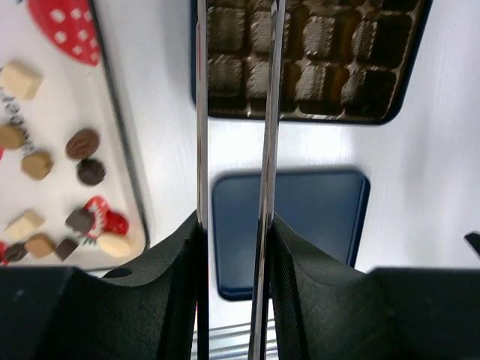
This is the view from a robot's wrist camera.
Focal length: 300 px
**Question:** In a horizontally flipped, selfie-style version of this photo, is the strawberry-printed tray @ x=49, y=37 on the right or left? Answer in JSON.
**Answer:** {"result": "right"}

**Question:** To bring the strawberry-printed tray @ x=49, y=37 to the middle of the view, should the image content be dragged left or right? Answer in JSON.
**Answer:** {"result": "right"}

